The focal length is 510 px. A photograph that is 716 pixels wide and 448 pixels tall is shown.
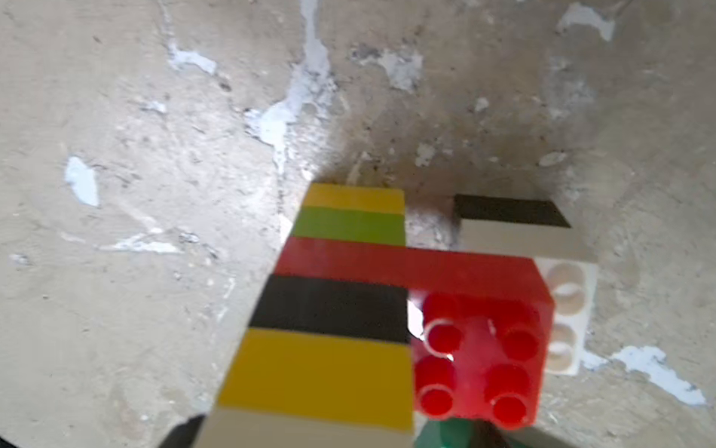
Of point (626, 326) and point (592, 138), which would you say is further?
point (626, 326)

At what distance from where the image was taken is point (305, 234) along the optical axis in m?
0.134

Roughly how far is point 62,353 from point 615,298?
0.208 m

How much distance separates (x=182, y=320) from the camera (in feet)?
0.639

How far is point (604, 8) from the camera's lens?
0.472 ft

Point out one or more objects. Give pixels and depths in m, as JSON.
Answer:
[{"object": "partly built giraffe", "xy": [328, 307], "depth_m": 0.107}]

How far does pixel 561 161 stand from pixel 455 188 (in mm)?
33

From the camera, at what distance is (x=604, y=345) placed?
0.186 metres

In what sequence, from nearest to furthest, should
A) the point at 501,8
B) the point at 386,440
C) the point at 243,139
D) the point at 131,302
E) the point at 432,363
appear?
the point at 386,440 → the point at 432,363 → the point at 501,8 → the point at 243,139 → the point at 131,302

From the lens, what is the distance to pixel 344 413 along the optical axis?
83 millimetres

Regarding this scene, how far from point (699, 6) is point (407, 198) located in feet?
0.318

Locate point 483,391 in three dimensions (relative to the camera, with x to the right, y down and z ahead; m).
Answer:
(0.028, 0.035, 0.124)

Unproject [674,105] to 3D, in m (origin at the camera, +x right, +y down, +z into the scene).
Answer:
(0.093, -0.033, 0.153)

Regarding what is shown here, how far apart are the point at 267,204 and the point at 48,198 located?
0.081 meters

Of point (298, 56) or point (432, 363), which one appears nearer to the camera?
point (432, 363)

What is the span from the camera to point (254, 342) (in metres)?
0.096

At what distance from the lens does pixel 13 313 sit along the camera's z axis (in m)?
0.199

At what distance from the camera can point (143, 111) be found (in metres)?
0.164
